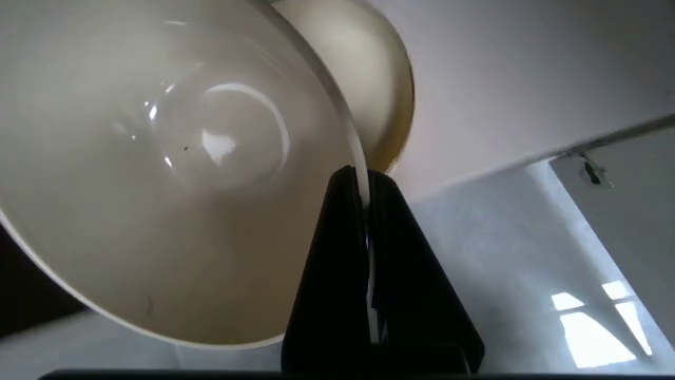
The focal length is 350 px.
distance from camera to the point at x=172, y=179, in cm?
Its depth is about 19.3 cm.
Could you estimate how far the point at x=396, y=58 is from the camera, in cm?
Depth: 23.2 cm.
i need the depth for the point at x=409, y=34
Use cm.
Looks like 22.9 cm.
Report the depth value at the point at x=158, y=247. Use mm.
Looks like 183 mm.
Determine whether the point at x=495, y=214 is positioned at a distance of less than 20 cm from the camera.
No
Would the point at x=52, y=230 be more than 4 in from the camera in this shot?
Yes
